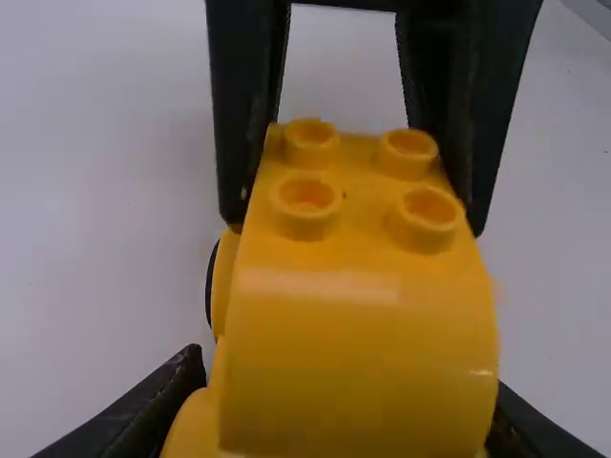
> Give me the range from the camera to the spot at [102, 383].
Around 0.097 meters
> Say how far the spot at [67, 264] is from the spot at [457, 74].
Around 0.124 meters
> Which is nearest the camera out of the spot at [457, 74] and the spot at [65, 354]?
The spot at [457, 74]
> is the spot at [35, 258] further away than 0.064 meters from cam
(Y/N)
Y
